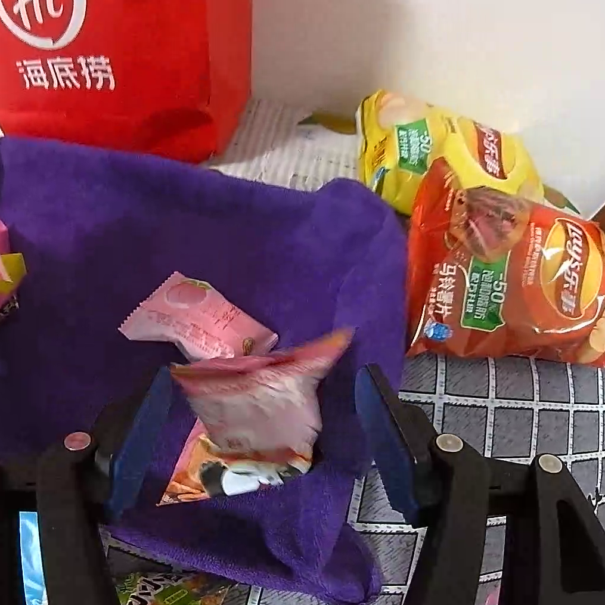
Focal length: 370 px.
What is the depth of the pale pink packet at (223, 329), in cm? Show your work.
Physical span ≈ 7.5 cm
Edge pixels: (142, 302), (273, 346)
Span in pixels = √((273 − 142)² + (346 − 302)²) = 138 px
Depth = focal length × physical span ÷ span in pixels = 370 × 7.5 ÷ 138 = 20.1 cm
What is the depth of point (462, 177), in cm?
22.4
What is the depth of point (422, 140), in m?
0.23
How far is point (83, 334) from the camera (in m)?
0.20
